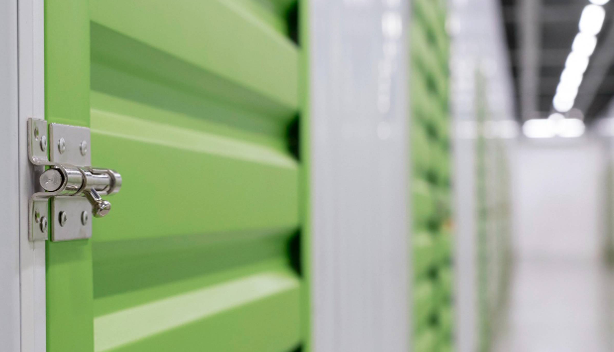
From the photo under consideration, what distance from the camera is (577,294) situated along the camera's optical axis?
11.8 m

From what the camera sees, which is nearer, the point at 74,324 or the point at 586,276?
the point at 74,324

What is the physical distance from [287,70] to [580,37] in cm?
1137

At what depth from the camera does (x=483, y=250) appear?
6.49m

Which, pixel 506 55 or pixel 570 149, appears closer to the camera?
pixel 506 55

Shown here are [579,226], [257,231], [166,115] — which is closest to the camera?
[166,115]

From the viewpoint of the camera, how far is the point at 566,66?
1380 cm

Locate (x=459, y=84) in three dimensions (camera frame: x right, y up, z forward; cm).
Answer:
(94, 57, 436)

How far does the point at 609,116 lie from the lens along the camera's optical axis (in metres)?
18.5

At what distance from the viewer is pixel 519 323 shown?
8730 millimetres

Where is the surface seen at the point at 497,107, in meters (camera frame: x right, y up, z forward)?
(2.54, 0.91, 9.40)

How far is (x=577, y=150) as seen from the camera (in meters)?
20.7

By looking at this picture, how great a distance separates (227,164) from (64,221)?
1.25ft

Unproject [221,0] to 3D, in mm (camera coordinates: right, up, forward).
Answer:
(-116, 240, 983)

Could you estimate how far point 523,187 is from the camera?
20975 mm

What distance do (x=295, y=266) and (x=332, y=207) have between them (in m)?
0.25

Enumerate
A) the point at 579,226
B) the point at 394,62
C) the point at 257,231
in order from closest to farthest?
the point at 257,231 < the point at 394,62 < the point at 579,226

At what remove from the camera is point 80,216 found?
641 millimetres

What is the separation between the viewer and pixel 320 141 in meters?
1.47

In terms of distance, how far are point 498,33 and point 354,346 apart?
9.00 m

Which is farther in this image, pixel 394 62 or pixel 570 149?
pixel 570 149

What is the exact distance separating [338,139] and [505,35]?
1087 centimetres

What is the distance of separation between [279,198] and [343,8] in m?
0.63
